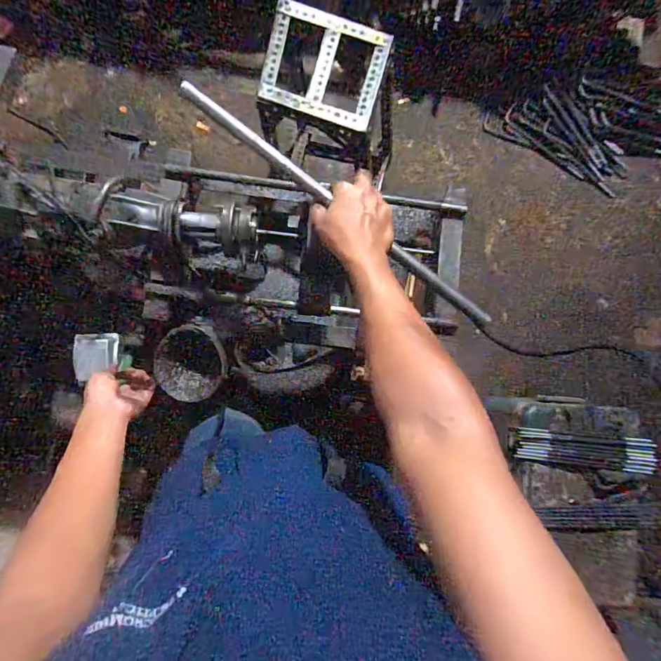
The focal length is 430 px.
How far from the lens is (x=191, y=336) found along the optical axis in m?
0.756

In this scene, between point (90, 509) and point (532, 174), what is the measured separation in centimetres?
174.2

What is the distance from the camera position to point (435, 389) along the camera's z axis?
359mm

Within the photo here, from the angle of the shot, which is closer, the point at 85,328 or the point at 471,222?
the point at 85,328

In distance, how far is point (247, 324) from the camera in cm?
76.9

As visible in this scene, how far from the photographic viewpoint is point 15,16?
4.579ft

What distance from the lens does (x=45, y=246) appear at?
68.6 cm

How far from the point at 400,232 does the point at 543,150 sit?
1125mm

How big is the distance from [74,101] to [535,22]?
1557 mm

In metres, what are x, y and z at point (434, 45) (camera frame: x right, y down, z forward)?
(0.343, -0.937, 1.419)

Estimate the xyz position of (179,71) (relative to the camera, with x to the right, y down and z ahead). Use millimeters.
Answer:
(-535, -921, 1530)

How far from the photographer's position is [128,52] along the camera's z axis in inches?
57.84

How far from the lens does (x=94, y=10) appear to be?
1418 millimetres

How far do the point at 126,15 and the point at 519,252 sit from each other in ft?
5.124

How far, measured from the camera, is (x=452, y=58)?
4.716 ft

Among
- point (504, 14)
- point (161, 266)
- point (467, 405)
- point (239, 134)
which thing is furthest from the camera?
point (504, 14)

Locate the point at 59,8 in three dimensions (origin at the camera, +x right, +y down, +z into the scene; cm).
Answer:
(-88.4, -104.9, 140.4)

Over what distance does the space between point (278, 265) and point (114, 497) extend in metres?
0.437

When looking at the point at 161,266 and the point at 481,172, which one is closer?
the point at 161,266

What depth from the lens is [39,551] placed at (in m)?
0.391

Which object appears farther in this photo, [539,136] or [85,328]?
[539,136]

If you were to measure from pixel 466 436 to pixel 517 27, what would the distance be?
158.4 centimetres

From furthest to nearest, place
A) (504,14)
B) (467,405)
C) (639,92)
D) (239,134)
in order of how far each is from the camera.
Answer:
(639,92) → (504,14) → (239,134) → (467,405)
